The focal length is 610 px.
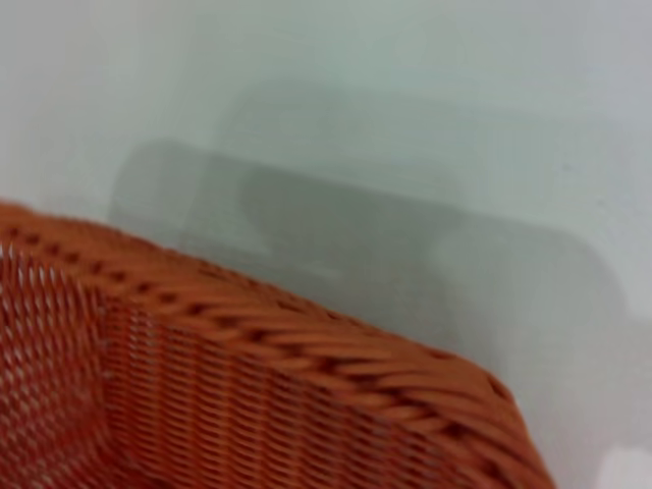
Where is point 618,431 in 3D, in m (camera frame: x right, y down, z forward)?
(0.118, 0.077, 0.257)

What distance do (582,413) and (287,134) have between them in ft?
0.632

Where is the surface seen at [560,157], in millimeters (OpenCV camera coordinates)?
(98, -38, 266)

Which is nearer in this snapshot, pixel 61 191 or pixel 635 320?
pixel 635 320

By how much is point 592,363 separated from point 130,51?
1.001ft

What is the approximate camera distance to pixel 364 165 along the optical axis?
30.5 centimetres

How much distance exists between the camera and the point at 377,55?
30.3 cm

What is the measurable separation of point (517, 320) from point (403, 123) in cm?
10.6

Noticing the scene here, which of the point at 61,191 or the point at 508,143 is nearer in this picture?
the point at 508,143

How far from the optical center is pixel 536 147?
271mm

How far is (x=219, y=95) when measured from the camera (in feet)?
1.130

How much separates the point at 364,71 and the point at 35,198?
0.790ft

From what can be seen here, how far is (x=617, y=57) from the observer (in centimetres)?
25.8

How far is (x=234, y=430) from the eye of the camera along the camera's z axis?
0.312 meters

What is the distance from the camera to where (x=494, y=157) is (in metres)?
0.278

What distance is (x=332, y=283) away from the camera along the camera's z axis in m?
0.312

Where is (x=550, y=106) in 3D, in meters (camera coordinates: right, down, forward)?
(0.094, -0.060, 0.269)

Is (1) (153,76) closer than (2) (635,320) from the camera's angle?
No

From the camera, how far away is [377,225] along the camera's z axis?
0.302m

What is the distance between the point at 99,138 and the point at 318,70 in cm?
15.4

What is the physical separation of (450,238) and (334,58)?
110 millimetres
